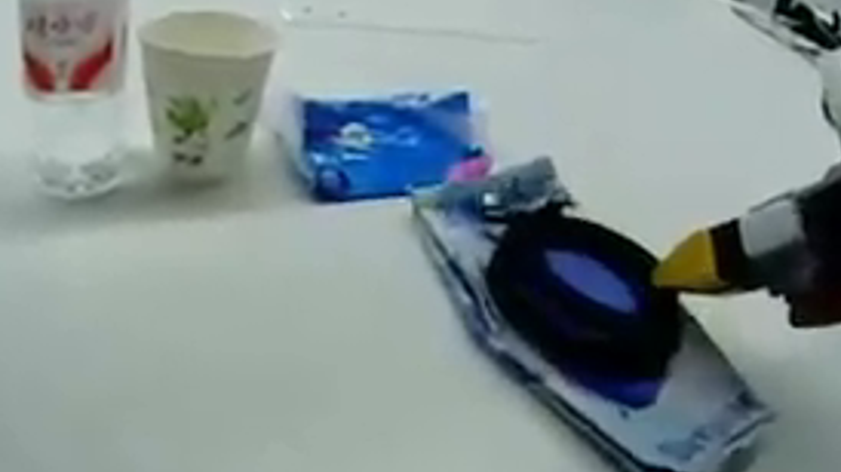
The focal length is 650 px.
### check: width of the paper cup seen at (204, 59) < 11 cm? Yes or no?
Yes

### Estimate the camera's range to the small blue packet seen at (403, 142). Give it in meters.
The camera sees the small blue packet seen at (403, 142) at a depth of 0.409 m.

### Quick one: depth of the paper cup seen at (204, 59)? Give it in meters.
Along the camera's viewing axis, the paper cup seen at (204, 59) is 0.299 m out.

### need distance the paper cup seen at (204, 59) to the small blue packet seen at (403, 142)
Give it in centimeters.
Taking depth into account, the paper cup seen at (204, 59) and the small blue packet seen at (403, 142) are 15.3 cm apart.

